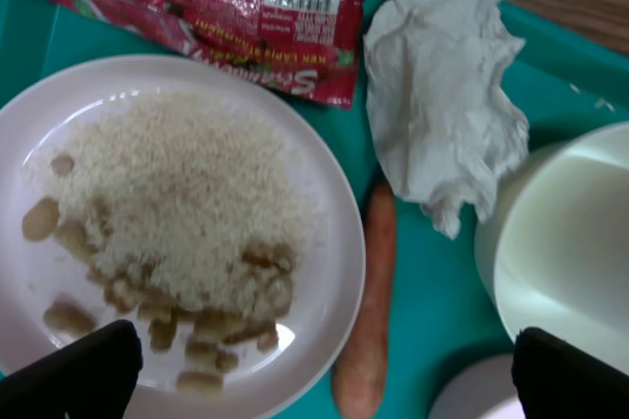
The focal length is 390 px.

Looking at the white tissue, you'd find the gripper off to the left in this shot.
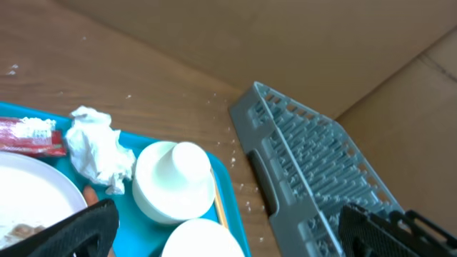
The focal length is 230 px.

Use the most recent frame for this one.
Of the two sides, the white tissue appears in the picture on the left.
